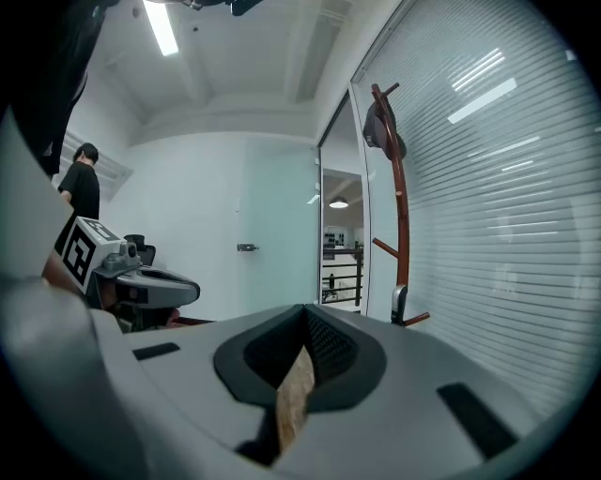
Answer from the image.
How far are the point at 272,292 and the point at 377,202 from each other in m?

Somewhere around 1.29 meters.

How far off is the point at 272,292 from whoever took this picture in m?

1.42 meters or so.

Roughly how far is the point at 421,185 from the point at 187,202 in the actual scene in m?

Looks like 1.90 meters.

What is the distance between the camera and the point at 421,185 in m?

Its depth is about 0.39 meters.

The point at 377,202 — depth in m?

0.63 meters, roughly.

